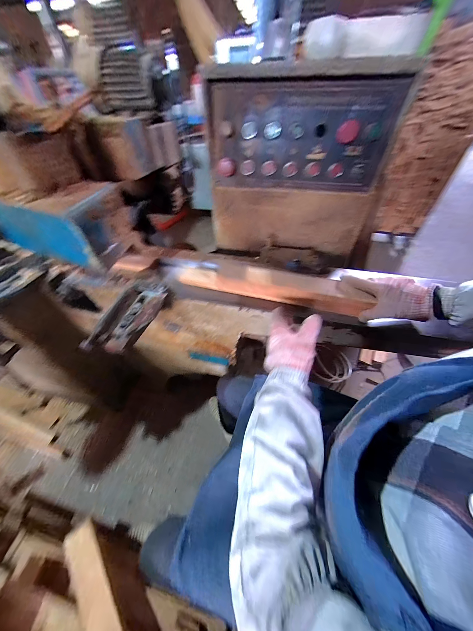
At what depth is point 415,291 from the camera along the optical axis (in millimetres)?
420

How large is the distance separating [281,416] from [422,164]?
225.2 centimetres

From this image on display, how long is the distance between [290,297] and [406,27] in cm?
52.6

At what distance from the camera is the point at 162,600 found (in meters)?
0.438

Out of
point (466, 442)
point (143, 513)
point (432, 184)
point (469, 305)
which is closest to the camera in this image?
point (466, 442)

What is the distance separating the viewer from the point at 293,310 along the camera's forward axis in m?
0.550

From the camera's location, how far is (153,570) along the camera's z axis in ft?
1.409

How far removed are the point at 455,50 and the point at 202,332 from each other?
1922 millimetres

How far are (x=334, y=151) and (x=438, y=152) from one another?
1.771m

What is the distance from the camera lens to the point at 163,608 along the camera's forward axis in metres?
0.428

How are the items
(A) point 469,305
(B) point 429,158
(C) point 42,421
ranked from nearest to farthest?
(A) point 469,305 < (C) point 42,421 < (B) point 429,158

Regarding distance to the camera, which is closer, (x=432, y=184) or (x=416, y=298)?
(x=416, y=298)

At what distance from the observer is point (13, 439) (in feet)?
3.520

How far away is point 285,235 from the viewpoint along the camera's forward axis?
0.671m

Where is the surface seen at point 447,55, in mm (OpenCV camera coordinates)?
(1092, -1348, 1087)

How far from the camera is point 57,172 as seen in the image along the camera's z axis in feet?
1.714

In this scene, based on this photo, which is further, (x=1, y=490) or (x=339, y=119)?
(x=1, y=490)

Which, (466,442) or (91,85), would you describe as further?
(91,85)

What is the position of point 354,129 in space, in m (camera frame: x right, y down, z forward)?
(0.261, -0.410, 0.464)

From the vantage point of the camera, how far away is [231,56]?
1883mm

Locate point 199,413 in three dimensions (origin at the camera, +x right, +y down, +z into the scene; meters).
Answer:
(-0.199, 0.533, 1.146)

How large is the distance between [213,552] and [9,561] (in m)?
0.464

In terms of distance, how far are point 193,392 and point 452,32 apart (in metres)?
2.225
